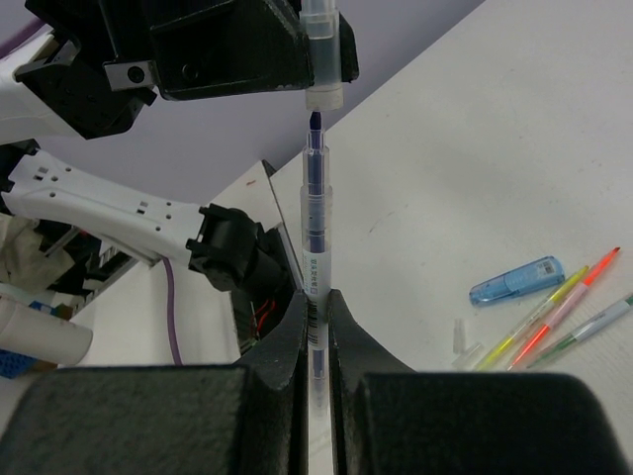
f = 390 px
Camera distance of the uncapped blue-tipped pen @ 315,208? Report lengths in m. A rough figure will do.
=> That's 0.11 m.
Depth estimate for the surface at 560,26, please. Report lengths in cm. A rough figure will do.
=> Close to 50 cm.
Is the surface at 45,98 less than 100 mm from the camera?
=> No
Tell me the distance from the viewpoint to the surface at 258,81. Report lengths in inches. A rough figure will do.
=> 4 in.
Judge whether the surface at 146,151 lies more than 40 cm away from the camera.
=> Yes
